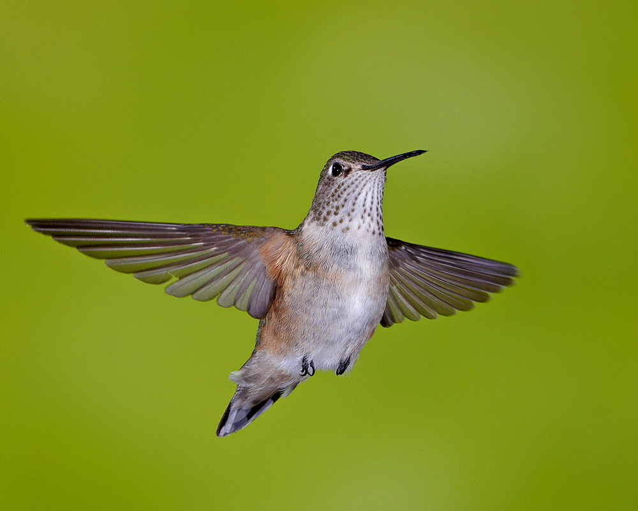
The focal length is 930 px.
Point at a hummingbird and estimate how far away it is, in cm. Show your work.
Pixel: (297, 276)
Edges: (29, 222), (511, 280)
Span in pixels = √((511 − 29)² + (280 − 222)²) = 485 px
True span ≈ 9.0 cm
Distance from the camera = focal length × true span ÷ span in pixels = 930 × 9.0 ÷ 485 = 17.3 cm
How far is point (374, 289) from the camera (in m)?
0.171
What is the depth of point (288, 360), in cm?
18.3
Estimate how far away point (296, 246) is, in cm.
17.4
